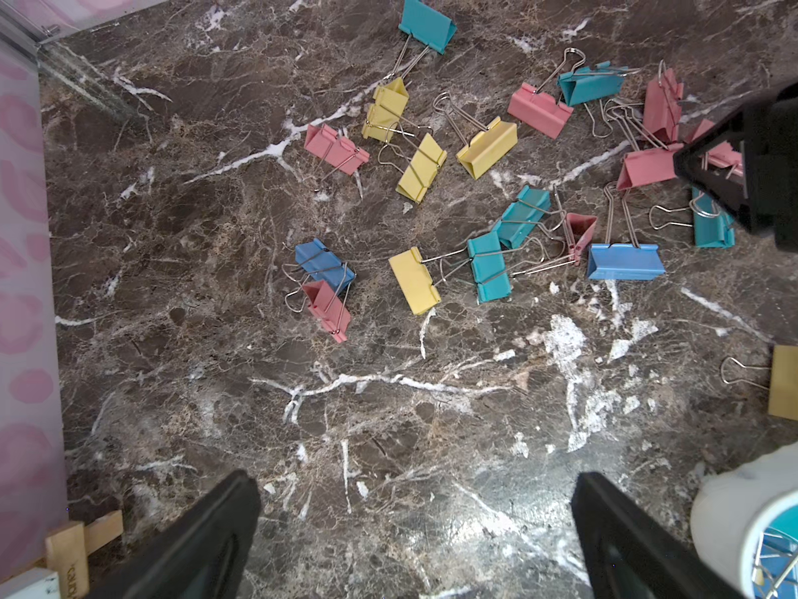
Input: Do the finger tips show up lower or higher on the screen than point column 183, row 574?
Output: Higher
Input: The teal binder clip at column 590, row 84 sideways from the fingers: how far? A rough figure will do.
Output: Right: 0.15 m
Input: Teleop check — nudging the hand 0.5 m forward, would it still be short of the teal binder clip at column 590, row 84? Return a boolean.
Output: False
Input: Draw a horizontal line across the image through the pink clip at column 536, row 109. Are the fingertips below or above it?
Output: Below
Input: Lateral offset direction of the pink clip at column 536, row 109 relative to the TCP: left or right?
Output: Right
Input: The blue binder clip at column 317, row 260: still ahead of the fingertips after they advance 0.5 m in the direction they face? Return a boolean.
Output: False
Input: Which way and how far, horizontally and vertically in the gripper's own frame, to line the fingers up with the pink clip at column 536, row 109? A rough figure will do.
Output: Right: 0.11 m, then up: 0.09 m
